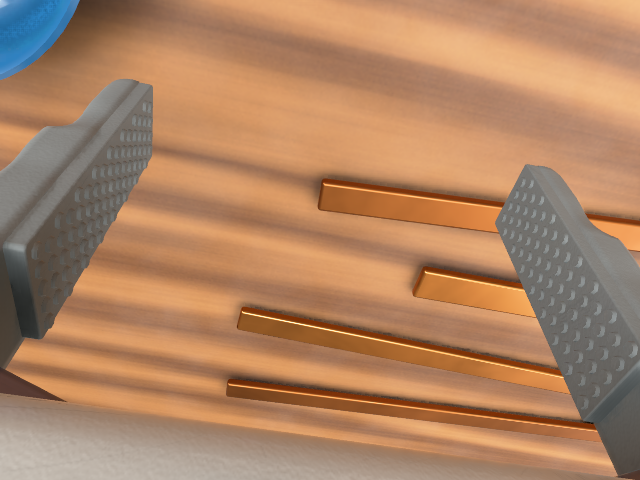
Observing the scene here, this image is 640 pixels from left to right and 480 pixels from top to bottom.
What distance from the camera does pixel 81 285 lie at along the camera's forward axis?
1.016 ft

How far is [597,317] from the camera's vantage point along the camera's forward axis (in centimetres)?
10.3

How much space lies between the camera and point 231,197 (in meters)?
0.27

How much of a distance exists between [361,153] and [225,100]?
0.07 m

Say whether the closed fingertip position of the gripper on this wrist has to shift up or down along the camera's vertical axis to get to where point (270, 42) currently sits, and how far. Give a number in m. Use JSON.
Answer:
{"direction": "up", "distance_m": 0.064}

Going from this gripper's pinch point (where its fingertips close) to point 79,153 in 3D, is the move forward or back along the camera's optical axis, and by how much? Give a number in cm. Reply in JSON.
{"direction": "back", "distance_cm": 4.5}

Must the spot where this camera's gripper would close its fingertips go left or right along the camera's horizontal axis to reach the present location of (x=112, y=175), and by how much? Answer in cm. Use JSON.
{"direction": "left", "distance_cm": 5.1}

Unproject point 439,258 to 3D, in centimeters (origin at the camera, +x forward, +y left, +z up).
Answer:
(29.2, -7.0, -1.1)

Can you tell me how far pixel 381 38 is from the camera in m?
0.22

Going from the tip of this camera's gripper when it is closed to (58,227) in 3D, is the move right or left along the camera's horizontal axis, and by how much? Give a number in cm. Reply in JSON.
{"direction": "left", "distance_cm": 5.1}

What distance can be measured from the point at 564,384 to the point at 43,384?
1.230 ft

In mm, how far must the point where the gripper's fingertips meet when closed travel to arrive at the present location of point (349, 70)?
98

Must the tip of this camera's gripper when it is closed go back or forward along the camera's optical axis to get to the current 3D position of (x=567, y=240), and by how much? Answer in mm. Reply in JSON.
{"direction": "back", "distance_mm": 27}

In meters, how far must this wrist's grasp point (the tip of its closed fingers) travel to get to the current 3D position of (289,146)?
0.11

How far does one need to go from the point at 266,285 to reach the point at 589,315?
221 millimetres

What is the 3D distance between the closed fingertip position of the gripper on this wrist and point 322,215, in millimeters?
131

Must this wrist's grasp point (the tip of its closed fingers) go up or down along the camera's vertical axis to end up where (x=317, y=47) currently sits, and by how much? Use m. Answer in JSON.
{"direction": "up", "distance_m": 0.062}

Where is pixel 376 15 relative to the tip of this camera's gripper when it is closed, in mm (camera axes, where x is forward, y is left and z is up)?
(68, -19, 72)

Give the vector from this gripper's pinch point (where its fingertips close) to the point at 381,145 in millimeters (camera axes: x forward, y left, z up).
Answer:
(104, -25, 24)

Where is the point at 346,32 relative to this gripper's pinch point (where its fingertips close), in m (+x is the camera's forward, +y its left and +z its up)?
(0.072, -0.006, 0.067)
